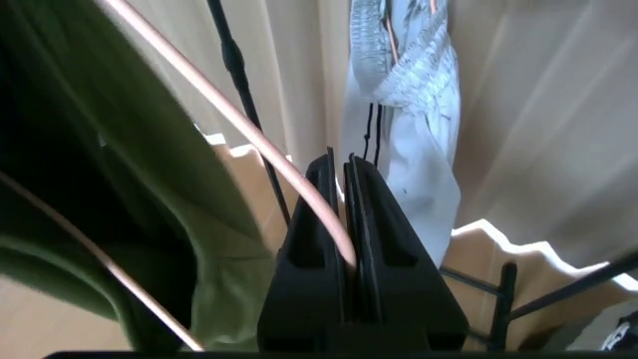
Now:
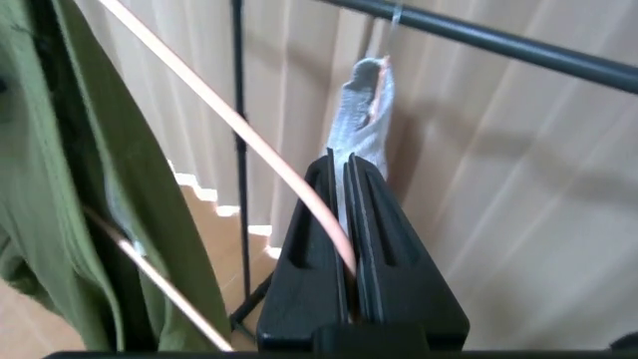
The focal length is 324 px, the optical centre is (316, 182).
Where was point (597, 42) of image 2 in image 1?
out of view
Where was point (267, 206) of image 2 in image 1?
[279, 138]
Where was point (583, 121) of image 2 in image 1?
out of view
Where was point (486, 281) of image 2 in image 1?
[535, 157]
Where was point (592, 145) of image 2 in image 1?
out of view
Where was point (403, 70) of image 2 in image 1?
out of view
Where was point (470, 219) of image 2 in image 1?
[513, 96]
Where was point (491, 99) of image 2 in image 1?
out of view
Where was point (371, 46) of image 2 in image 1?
out of view
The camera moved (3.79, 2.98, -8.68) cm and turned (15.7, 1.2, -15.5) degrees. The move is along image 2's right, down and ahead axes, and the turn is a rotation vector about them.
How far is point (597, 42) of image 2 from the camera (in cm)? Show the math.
Match in image 1: out of view, so can't triangulate
Estimated depth ≈ 47.4 cm
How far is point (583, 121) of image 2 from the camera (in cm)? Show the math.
Match in image 1: out of view, so can't triangulate
Estimated depth ≈ 53.7 cm
